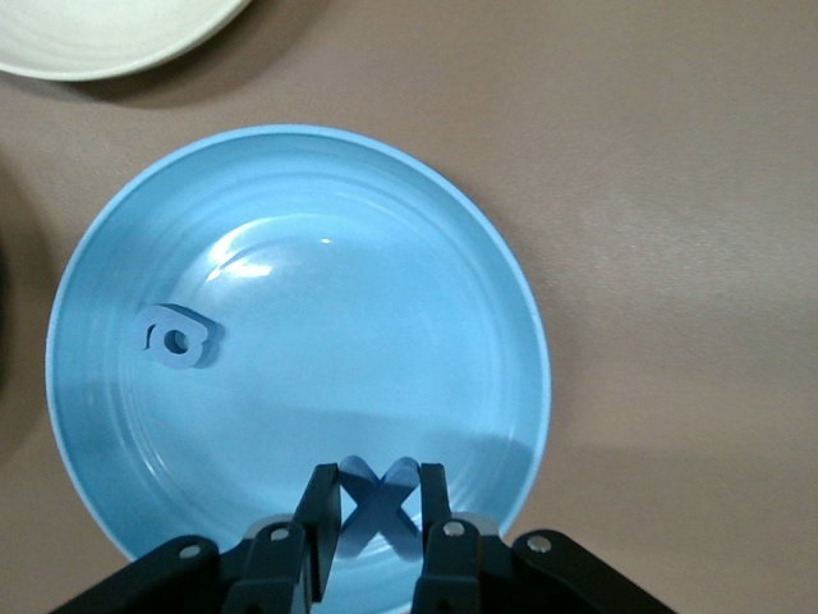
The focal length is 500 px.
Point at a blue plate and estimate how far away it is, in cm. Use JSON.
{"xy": [385, 244], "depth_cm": 20.3}
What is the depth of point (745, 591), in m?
0.211
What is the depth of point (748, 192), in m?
0.195
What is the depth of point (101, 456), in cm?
21.0
